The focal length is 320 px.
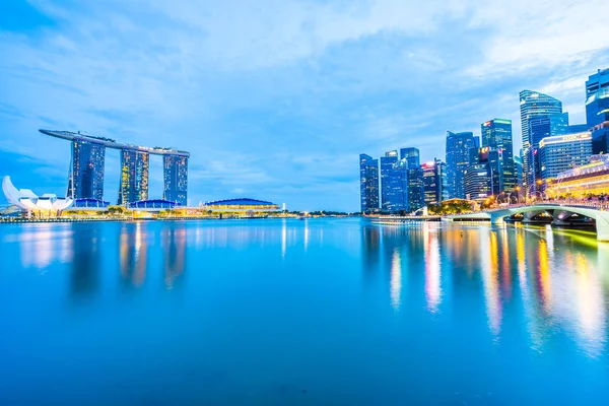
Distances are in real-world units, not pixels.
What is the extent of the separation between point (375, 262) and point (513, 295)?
10582 millimetres

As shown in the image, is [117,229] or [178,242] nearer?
[178,242]

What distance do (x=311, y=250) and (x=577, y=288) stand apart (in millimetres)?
21945

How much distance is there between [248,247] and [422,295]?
24.7m

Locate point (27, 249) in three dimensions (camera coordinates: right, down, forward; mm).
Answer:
(-28042, 4682, 32500)

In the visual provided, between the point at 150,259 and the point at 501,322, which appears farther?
the point at 150,259

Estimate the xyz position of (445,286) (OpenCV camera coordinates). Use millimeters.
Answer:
(6674, 3975, 15219)

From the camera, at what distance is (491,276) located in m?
17.3

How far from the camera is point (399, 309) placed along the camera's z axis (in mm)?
11938

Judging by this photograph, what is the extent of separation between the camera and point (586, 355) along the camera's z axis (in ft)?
25.8

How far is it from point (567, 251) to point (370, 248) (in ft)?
54.1

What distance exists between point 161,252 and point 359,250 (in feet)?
60.8

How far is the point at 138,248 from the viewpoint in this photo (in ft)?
106

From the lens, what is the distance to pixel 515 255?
25.4 meters

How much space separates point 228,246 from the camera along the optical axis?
120ft

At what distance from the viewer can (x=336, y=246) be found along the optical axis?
36.4 m

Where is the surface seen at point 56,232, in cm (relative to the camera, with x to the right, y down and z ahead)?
(-4442, 536, 5738)

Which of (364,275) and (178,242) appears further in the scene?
(178,242)

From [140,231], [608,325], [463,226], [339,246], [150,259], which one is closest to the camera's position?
[608,325]

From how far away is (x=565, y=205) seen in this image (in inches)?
1502

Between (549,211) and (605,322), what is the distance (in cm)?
7144

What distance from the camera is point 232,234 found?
54.5 metres

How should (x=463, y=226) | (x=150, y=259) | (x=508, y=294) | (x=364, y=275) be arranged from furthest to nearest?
(x=463, y=226), (x=150, y=259), (x=364, y=275), (x=508, y=294)
